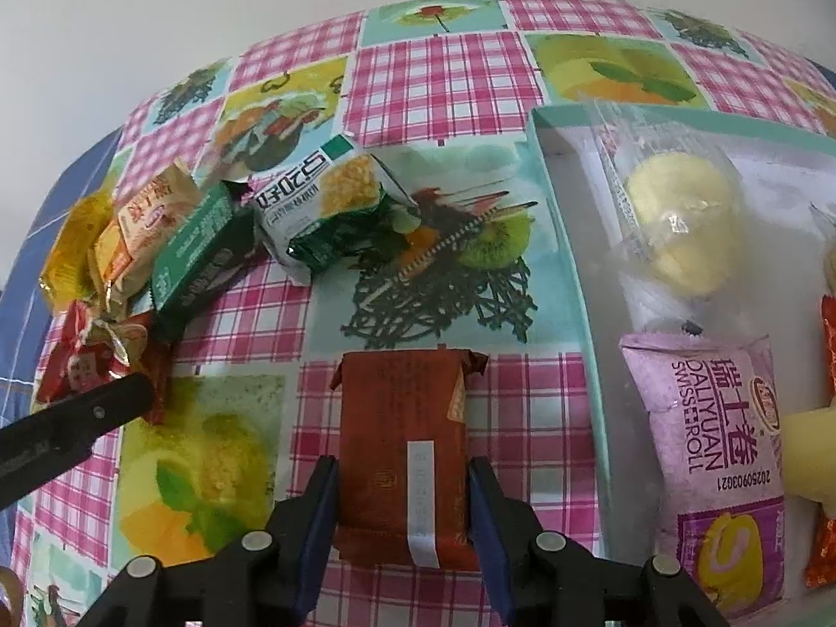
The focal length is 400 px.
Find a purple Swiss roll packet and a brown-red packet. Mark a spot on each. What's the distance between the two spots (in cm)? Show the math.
Purple Swiss roll packet: pixel (713, 436), depth ≈ 8.2 cm
Brown-red packet: pixel (404, 457), depth ≈ 11.4 cm
Difference in the image plane ≈ 8.5 cm
Depth difference = 11.4 − 8.2 = 3.2 cm
Distance = √(difference in the image plane² + depth difference²) = √(8.5² + 3.2²) = 9.1 cm
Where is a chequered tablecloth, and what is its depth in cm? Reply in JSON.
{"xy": [443, 77], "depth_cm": 20.4}
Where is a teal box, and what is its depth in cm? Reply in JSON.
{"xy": [572, 269], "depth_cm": 11.8}
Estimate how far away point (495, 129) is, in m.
0.183
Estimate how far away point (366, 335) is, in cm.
16.5
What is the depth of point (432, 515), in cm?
10.5
